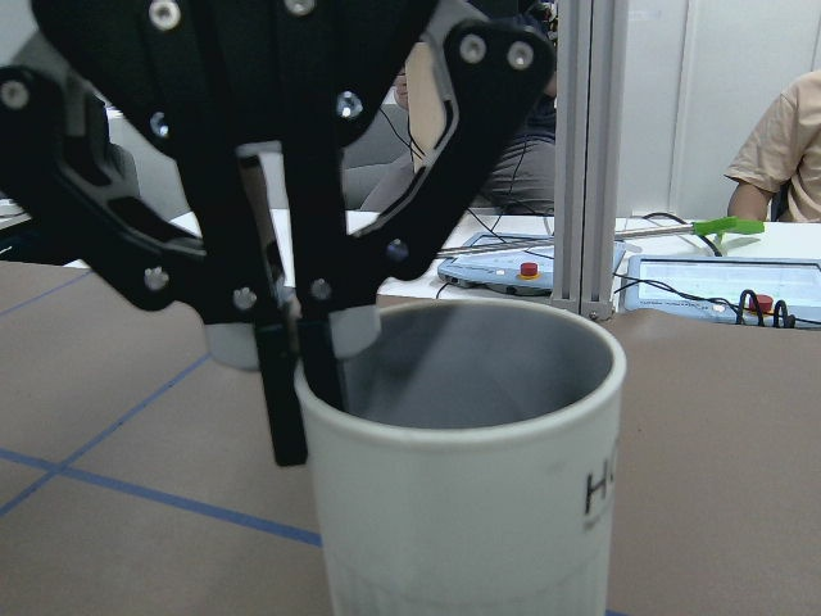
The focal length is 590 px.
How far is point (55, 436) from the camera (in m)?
0.564
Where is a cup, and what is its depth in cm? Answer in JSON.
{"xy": [463, 474], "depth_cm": 13.5}
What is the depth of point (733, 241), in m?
1.114
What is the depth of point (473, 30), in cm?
12.9
